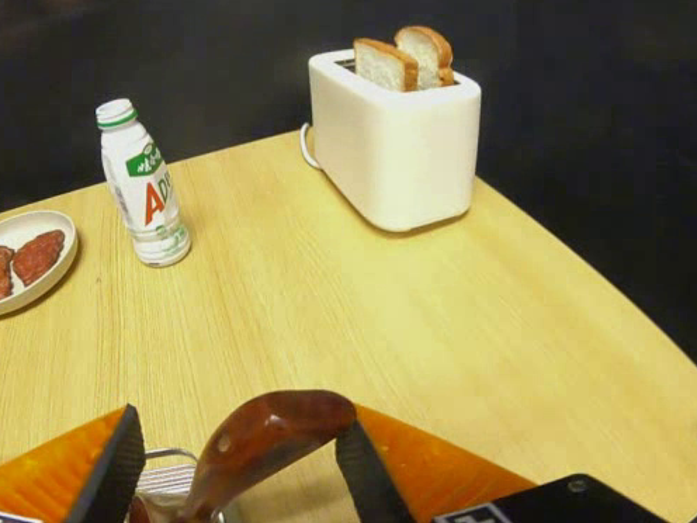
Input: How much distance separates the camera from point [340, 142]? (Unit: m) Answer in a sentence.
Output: Its depth is about 0.47m.
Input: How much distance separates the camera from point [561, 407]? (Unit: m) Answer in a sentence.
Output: Its depth is about 0.29m.
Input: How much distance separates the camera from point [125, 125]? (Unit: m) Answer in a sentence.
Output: Its depth is about 0.36m.
